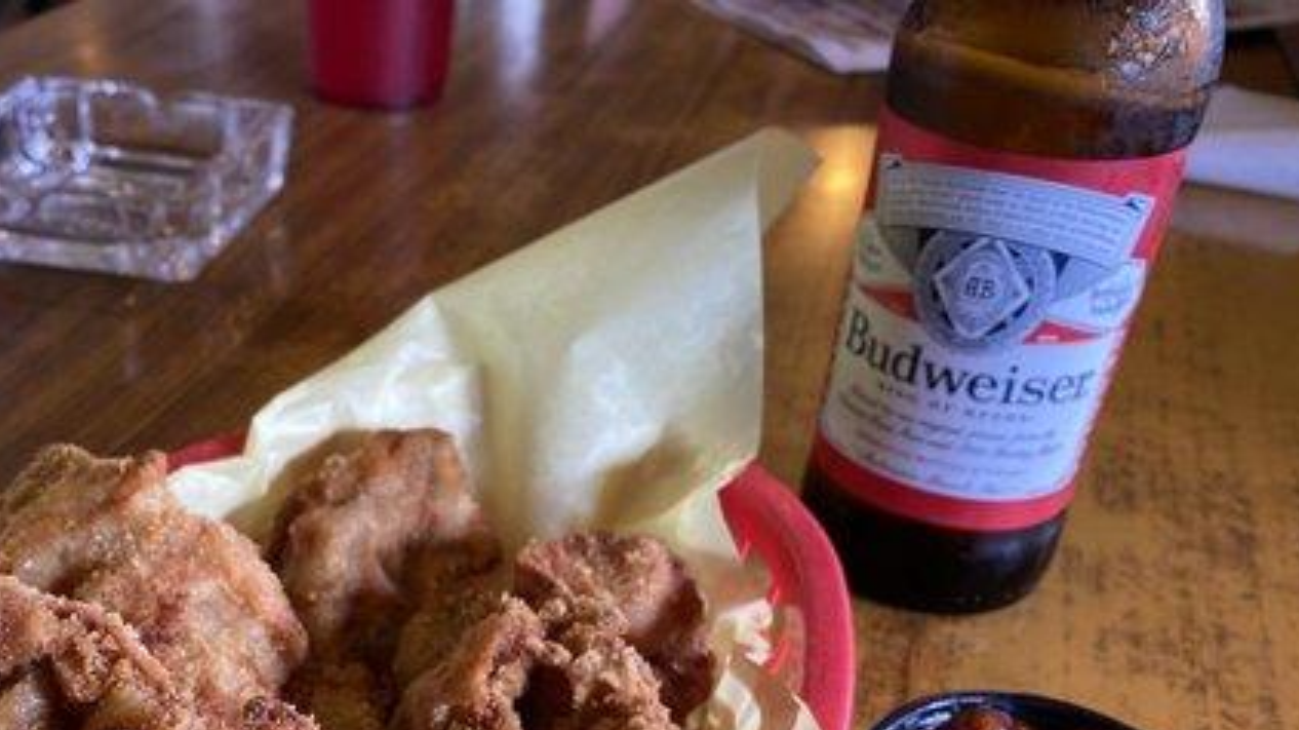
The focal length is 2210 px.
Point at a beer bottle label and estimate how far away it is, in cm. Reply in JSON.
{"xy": [983, 324], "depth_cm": 43.2}
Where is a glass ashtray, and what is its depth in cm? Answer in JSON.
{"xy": [109, 177], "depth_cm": 67.7}
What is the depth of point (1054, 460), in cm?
45.2
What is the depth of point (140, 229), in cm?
64.1
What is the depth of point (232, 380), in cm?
56.7
